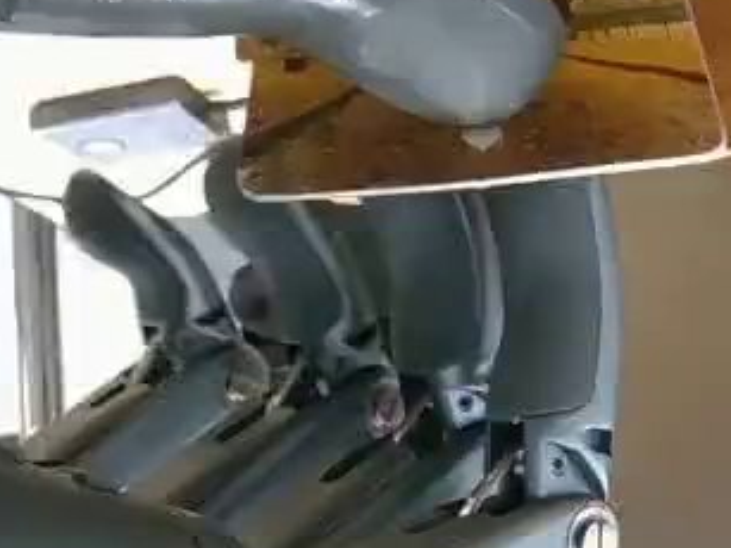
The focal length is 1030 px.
Which of these two is further from the camera: pixel <729, 315>, pixel <79, 106>? Pixel <79, 106> is deeper.
Please compute the straight-line distance between pixel <134, 113> and pixel <727, 434>. Measure in inches. Roughly 13.9 inches in a straight line.
Tell me how far into the scene pixel <134, 113> sits, measured from the camera. Measure in inches. Somewhere near 20.7 inches.
Can you tell me whether pixel <132, 132> or pixel <727, 434> is closer to the camera? Closer: pixel <727, 434>
What's the distance between pixel <713, 301> and pixel <79, 106> in inches? About 13.9 inches, straight-line.
What's the z-distance of pixel <713, 301> from the camera in inches? Its depth is about 11.4 inches.
Estimate the true distance between pixel <660, 513> and pixel <729, 315>. Measure in inches. Roughly 2.5 inches in a straight line.
